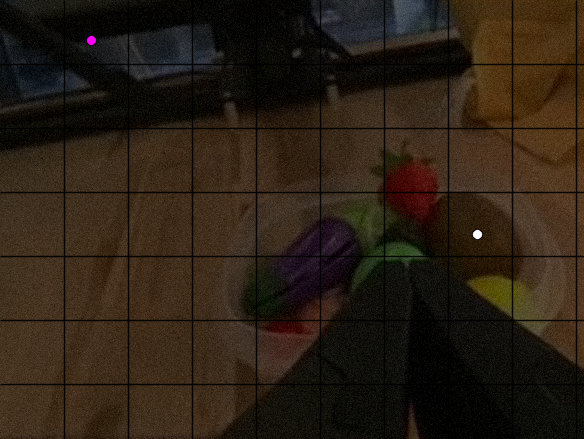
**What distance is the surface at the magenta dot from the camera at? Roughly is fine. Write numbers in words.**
One thousand one hundred fifty-one millimetres.

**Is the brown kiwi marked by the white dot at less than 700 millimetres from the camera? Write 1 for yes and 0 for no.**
1

